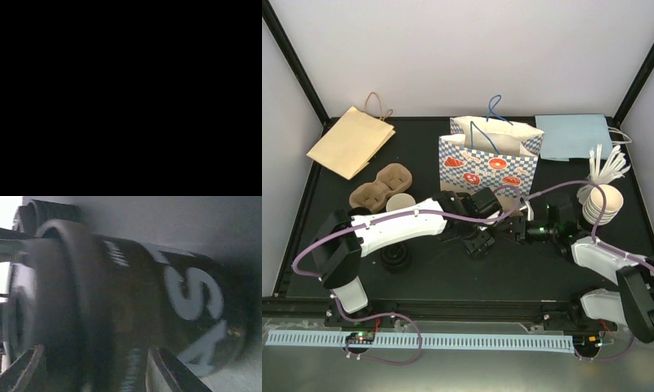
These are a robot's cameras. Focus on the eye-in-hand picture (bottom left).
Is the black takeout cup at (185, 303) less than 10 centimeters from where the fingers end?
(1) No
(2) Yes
(2) Yes
